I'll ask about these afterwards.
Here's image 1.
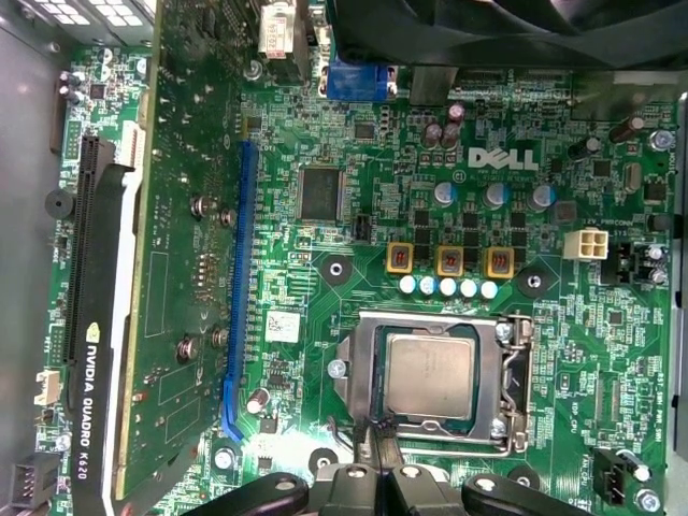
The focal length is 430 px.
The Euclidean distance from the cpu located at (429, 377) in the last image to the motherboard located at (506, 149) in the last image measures nine centimetres.
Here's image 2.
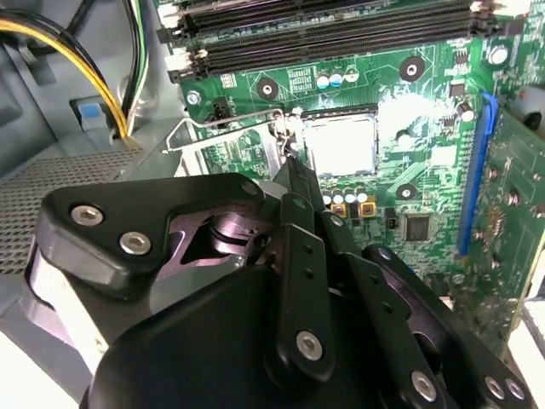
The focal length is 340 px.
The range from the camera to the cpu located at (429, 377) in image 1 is sixteen centimetres.
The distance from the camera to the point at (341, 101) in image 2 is eighteen centimetres.
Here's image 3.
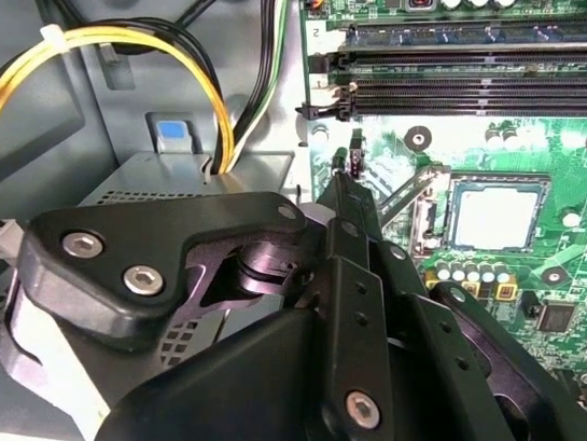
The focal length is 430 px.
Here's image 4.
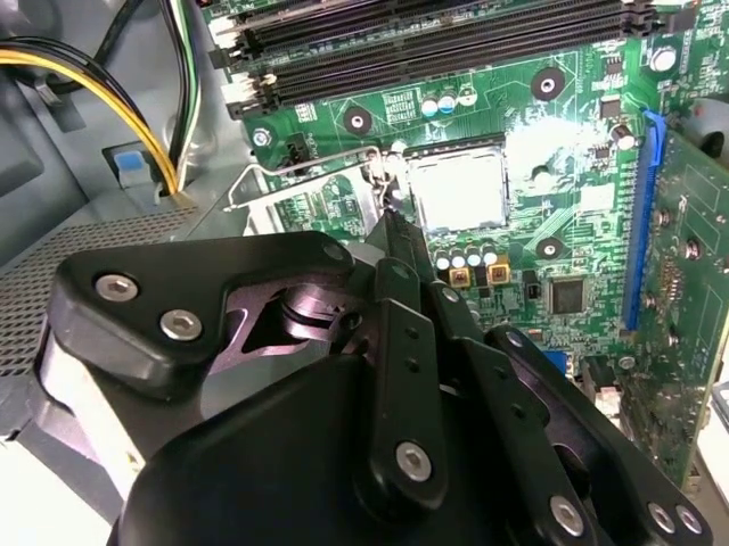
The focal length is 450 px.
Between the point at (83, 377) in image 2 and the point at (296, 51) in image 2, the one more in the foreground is the point at (83, 377) in image 2.
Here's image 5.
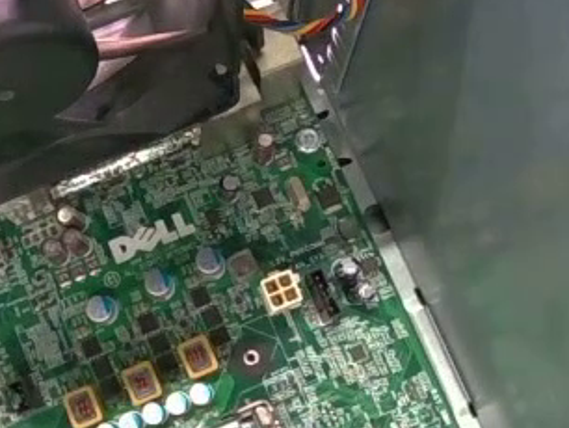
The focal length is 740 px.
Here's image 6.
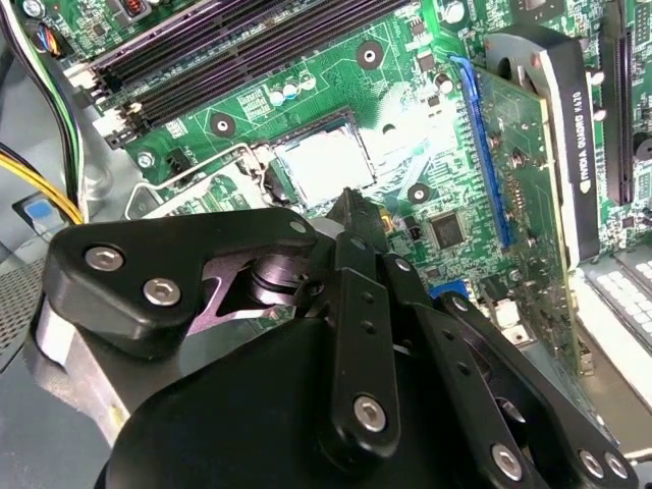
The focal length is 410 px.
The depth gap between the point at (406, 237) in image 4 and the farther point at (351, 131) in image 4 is three centimetres.
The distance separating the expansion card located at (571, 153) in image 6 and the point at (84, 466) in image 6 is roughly nineteen centimetres.
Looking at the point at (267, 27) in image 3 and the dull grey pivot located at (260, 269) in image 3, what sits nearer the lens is the dull grey pivot located at (260, 269) in image 3.
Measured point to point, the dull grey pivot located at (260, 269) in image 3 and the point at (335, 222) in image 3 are three centimetres apart.
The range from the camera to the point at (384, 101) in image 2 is eighteen centimetres.
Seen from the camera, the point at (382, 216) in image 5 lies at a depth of twenty-four centimetres.
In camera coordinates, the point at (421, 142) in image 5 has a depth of nineteen centimetres.
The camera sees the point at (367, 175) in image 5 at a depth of twenty-four centimetres.
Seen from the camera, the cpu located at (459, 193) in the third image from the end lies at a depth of nineteen centimetres.
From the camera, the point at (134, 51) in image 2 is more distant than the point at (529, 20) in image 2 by three centimetres.
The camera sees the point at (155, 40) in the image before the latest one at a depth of sixteen centimetres.
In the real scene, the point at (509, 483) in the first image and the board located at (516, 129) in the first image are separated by thirteen centimetres, point to point.
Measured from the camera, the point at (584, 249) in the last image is fifteen centimetres away.
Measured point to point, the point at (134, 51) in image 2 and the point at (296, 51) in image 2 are nine centimetres apart.
